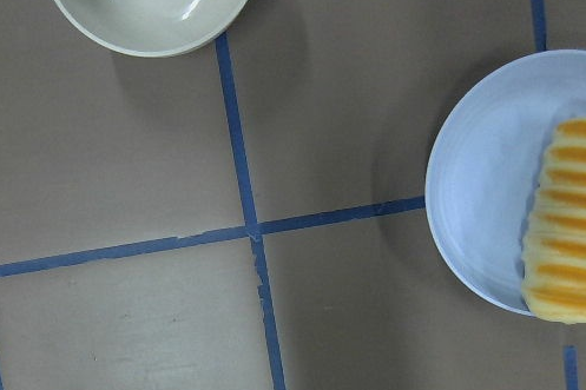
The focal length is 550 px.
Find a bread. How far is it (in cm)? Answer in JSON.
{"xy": [570, 238], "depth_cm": 39.3}
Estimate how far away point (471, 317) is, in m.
0.45
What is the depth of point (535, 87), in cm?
42.2
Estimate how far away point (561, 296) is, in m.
0.39
